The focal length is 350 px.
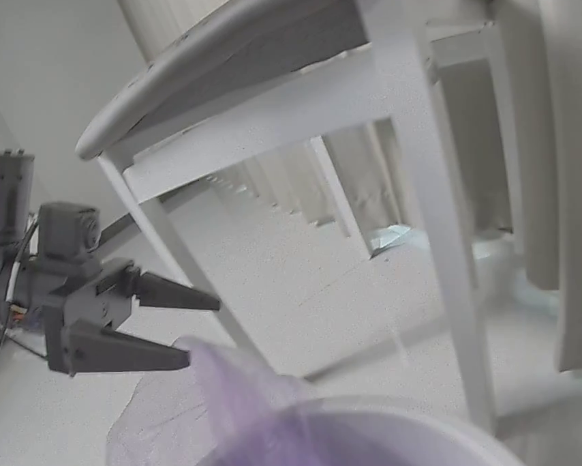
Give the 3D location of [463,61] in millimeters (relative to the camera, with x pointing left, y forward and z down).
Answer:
(-225, 452, -254)

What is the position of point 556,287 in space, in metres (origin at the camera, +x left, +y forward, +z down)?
(-0.361, 0.394, 0.060)

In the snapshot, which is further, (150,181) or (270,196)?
(270,196)

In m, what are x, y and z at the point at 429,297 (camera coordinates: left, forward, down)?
(-0.235, 0.566, 0.105)

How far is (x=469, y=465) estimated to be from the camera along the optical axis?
0.405ft

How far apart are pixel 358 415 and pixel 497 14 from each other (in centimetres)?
39.5

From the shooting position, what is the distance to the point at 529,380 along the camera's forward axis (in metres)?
0.34

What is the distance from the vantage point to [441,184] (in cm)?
19.6

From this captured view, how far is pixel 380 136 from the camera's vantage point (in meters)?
0.69

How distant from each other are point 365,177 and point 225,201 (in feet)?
3.92

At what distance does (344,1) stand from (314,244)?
0.79 meters

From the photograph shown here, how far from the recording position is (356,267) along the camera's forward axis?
75.4 centimetres

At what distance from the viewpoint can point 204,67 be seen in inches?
8.87

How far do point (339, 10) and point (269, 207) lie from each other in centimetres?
123.7

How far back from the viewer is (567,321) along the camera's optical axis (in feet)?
0.93

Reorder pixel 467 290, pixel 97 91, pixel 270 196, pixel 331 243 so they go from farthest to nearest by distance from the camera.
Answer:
pixel 97 91
pixel 270 196
pixel 331 243
pixel 467 290

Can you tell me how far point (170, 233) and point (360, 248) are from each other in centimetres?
44.9

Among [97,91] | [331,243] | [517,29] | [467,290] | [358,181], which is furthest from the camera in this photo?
[97,91]

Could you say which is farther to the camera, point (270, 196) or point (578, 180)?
point (270, 196)

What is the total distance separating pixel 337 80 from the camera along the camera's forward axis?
0.20 m

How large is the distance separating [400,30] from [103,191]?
10.104 feet

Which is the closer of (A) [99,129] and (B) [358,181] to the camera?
(A) [99,129]

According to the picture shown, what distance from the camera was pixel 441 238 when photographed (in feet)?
0.70
